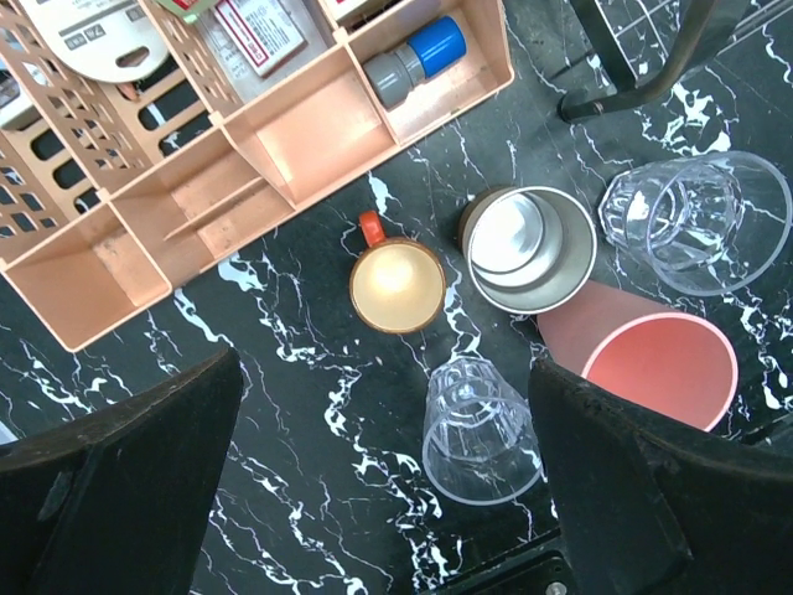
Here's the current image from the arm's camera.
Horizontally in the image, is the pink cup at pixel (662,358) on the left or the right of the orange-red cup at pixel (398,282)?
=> Right
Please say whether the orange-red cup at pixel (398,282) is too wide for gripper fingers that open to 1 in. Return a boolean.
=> True
